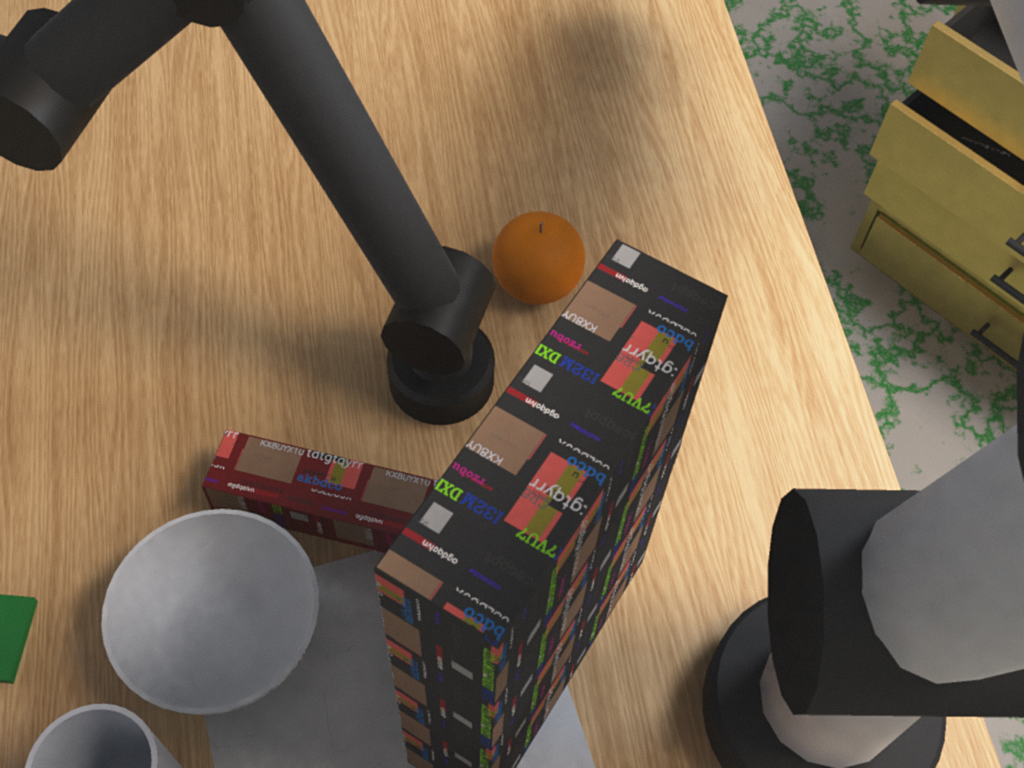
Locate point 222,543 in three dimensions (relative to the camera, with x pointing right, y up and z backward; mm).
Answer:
(-188, -103, -790)

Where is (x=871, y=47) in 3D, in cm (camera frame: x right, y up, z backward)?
(68.0, 63.7, -230.4)

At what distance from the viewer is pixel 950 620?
46.9 centimetres

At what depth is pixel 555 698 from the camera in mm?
748

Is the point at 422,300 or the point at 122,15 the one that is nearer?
the point at 122,15

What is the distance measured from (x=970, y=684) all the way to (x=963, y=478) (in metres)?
0.15

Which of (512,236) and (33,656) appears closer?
(33,656)

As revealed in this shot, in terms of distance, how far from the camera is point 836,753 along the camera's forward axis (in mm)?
692

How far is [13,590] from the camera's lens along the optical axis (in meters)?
0.79

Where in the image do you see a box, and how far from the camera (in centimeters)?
[543, 515], 48.8 centimeters

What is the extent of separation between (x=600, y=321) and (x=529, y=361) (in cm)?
3.8

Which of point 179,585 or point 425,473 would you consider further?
point 425,473

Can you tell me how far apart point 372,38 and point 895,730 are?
711mm

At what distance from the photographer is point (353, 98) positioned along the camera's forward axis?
2.170 ft

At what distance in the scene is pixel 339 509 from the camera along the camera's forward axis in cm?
78.6

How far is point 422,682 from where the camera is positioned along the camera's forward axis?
57.1 centimetres

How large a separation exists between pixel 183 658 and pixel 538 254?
0.36 metres

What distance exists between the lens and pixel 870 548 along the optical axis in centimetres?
54.1
